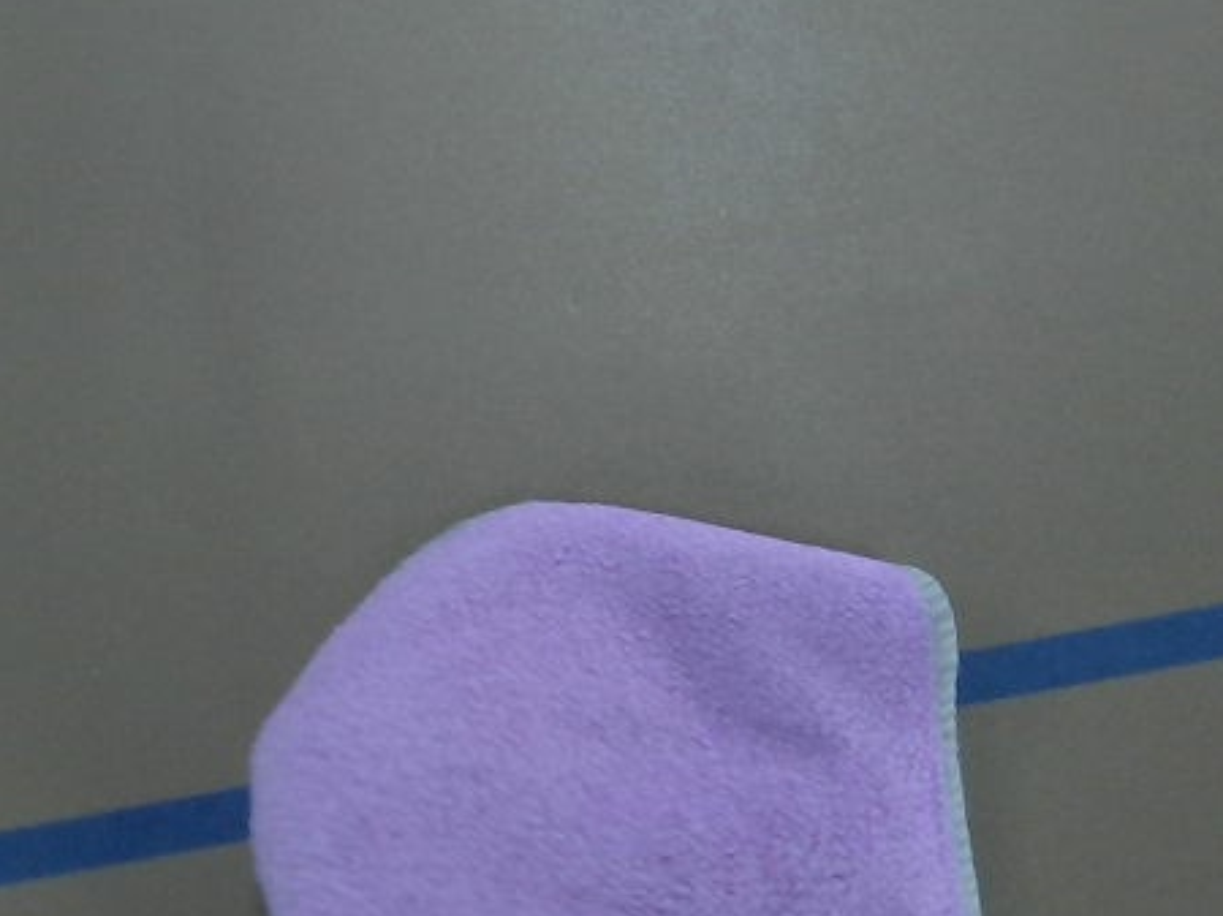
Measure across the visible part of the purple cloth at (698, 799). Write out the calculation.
True size ~ 12.6 cm
Edges: (254, 799), (960, 799)
Apparent size = 960 - 254 = 706 px
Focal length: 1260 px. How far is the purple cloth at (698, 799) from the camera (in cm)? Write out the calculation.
Depth = focal length * true size / apparent size = 1260 * 12.6 / 706 = 22.5 cm
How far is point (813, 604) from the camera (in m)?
0.229
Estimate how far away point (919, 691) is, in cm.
22.9
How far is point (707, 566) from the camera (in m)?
0.230
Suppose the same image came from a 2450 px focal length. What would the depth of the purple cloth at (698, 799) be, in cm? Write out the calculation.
Depth = focal length * true size / apparent size = 2450 * 12.6 / 706 = 43.7 cm
